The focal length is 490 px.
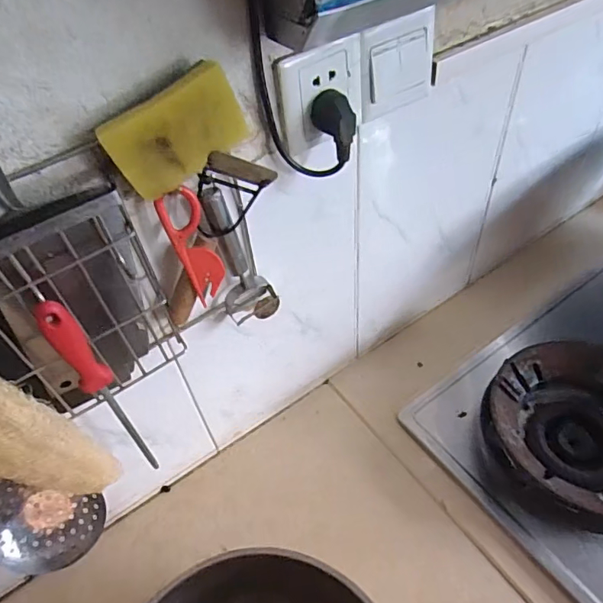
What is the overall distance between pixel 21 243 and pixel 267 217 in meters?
0.227

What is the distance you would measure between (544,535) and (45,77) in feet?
2.166

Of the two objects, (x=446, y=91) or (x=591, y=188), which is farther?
(x=591, y=188)

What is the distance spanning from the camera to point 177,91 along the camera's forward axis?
0.326m

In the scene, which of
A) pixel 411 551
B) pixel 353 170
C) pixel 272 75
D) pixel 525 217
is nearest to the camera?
pixel 272 75

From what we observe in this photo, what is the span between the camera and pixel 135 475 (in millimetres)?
622

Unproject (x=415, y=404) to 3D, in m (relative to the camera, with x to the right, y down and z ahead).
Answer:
(0.162, 0.147, 0.698)

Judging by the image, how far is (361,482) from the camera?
640mm

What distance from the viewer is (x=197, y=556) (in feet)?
1.979

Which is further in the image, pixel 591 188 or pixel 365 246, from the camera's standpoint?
pixel 591 188

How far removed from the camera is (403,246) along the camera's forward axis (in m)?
0.651

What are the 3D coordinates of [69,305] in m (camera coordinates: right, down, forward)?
(-0.172, 0.003, 0.364)

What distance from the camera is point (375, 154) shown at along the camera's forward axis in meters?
0.510

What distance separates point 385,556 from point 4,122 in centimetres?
57.0

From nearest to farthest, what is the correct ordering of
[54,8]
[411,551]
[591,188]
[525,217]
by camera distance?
[54,8] → [411,551] → [525,217] → [591,188]

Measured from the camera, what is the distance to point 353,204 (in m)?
0.543

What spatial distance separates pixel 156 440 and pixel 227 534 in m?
0.152

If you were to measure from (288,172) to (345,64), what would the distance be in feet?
0.341

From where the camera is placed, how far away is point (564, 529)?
57.1cm

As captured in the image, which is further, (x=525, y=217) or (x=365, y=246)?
(x=525, y=217)

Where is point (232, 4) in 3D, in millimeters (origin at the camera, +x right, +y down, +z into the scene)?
(-48, -208, 345)

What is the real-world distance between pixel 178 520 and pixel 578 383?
56.0 centimetres

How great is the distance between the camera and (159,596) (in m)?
0.484
